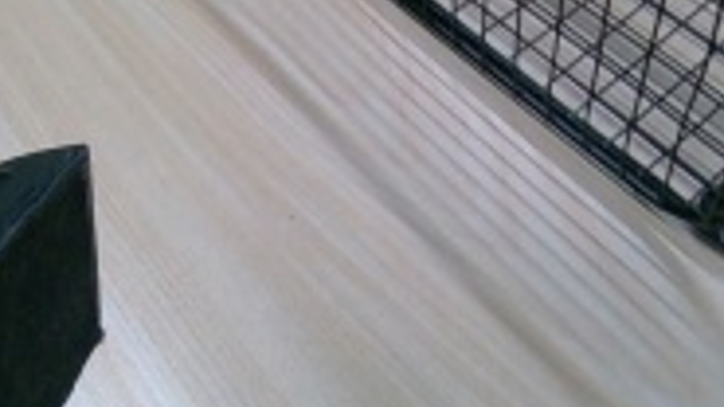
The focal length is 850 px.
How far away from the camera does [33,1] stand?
0.30m

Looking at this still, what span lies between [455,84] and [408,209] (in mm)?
46

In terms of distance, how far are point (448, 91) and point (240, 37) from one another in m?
0.07

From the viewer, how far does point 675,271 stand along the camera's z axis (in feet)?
0.72

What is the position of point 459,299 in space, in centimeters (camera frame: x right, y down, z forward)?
(2.5, 2.5, 22.5)

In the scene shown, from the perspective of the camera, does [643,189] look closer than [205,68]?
Yes

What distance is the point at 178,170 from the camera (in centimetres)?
25.8

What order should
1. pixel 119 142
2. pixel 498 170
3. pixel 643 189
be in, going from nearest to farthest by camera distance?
pixel 643 189 < pixel 498 170 < pixel 119 142

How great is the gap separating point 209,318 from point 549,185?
10.0 centimetres

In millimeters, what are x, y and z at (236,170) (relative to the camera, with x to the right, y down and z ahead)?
(-37, -10, 255)

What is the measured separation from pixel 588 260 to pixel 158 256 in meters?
0.12

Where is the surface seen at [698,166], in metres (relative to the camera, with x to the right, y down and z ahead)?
(0.092, -0.010, 0.232)

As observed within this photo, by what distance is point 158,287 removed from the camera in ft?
0.78

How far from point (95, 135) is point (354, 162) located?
8.5 cm

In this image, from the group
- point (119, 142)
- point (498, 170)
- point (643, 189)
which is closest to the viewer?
point (643, 189)

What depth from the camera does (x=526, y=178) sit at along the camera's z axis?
0.787 feet

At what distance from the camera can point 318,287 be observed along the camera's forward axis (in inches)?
9.15

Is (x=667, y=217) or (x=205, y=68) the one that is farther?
(x=205, y=68)

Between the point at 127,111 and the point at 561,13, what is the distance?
0.458 ft

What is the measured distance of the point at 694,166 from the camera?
232 mm

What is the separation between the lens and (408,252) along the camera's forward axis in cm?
23.3

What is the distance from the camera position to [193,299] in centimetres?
23.6
